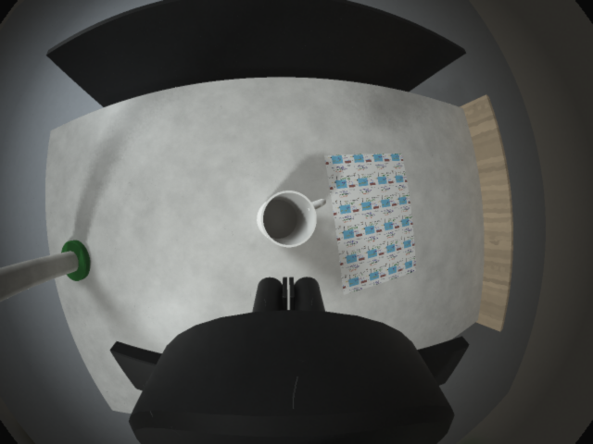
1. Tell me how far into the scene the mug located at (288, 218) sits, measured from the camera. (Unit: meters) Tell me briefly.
The camera is 0.421 m from the mug located at (288, 218).
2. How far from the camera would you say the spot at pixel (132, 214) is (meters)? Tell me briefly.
0.354 m or so.
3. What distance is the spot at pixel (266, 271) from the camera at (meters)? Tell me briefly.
I'd estimate 0.416 m.
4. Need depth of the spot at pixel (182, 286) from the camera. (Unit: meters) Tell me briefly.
Somewhere near 0.379 m.
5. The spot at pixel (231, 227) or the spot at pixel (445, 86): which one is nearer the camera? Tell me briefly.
The spot at pixel (231, 227) is in front.
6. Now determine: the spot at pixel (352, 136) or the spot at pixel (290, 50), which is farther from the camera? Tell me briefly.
That would be the spot at pixel (290, 50).
